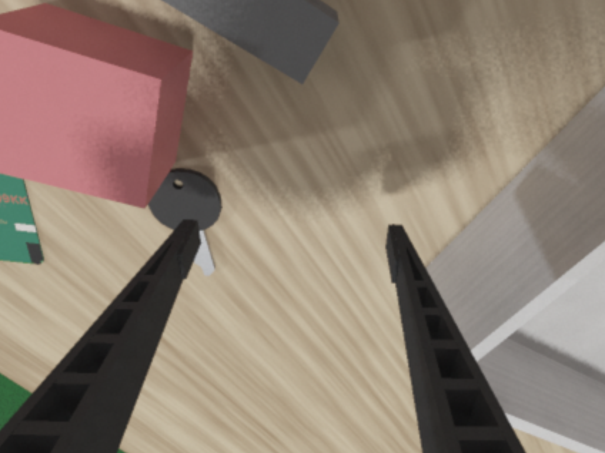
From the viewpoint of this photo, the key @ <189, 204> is 16.2 cm away.
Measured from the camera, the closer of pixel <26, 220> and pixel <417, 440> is pixel <26, 220>.
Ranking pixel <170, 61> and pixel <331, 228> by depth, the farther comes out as pixel <331, 228>.
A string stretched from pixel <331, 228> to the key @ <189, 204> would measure 5.7 cm.
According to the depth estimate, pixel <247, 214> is 16.8 cm from the camera.
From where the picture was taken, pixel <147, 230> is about 17.4 cm away.
